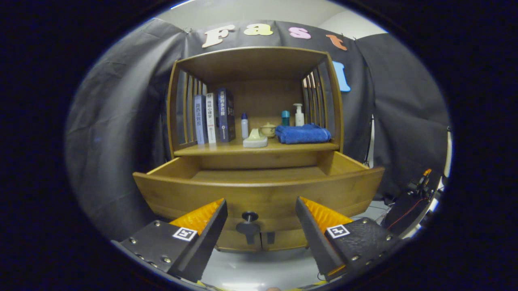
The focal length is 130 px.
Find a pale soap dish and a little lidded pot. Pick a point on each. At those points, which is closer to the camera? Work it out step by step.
Pale soap dish: pixel (255, 140), depth ≈ 38.8 cm
Little lidded pot: pixel (268, 129), depth ≈ 58.9 cm
Comparison: 38.8 < 58.9
Closer to the camera: pale soap dish
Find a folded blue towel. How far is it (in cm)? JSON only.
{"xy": [302, 133], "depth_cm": 40.9}
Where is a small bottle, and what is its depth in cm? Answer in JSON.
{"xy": [244, 125], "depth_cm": 59.9}
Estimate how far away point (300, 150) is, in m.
0.364
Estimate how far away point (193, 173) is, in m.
0.436
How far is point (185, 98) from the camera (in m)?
0.409
